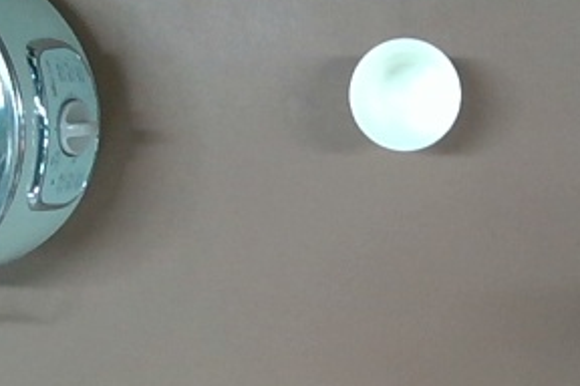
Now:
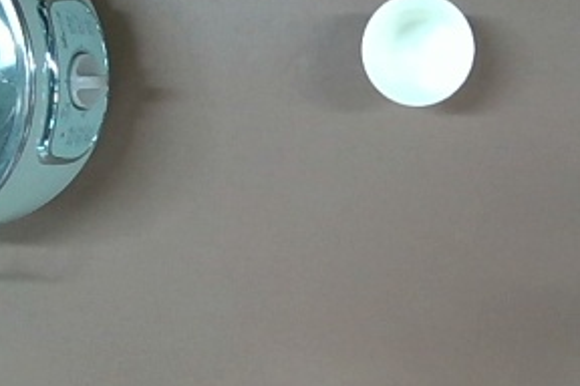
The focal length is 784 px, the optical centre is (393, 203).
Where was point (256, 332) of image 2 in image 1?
[248, 373]
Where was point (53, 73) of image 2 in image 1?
[42, 119]
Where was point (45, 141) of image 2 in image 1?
[35, 188]
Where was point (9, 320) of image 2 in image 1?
[0, 362]
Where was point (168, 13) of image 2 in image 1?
[158, 56]
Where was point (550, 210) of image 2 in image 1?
[540, 249]
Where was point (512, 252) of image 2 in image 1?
[503, 291]
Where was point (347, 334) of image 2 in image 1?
[339, 374]
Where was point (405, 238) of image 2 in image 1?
[396, 278]
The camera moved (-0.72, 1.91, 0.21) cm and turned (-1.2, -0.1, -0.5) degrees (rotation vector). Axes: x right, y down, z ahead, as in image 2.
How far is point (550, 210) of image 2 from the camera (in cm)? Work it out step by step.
Same point in image 1: (540, 249)
Lens distortion: small
Corrected for the turn = (540, 249) rotated by (1.2, 0.1, 0.5) degrees = (541, 234)
Parallax in y = 234 - 210 = 24 px
Pixels from centre = 234 - 203 = 31 px
Depth = (focal length · move down - pixels from centre · move ahead) / parallax = (784 · 1.91 - 31 · 0.21) / 24 = (1497.44 - 6.51) / 24 = 1490.93 / 24 = 62.1 cm
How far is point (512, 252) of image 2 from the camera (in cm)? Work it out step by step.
Same point in image 1: (503, 291)
Lens distortion: small
Corrected for the turn = (503, 291) rotated by (1.2, 0.1, 0.5) degrees = (503, 275)
Parallax in y = 275 - 252 = 23 px
Pixels from centre = 275 - 203 = 72 px
Depth = (focal length · move down - pixels from centre · move ahead) / parallax = (784 · 1.91 - 72 · 0.21) / 23 = (1497.44 - 15.12) / 23 = 1482.32 / 23 = 64.4 cm
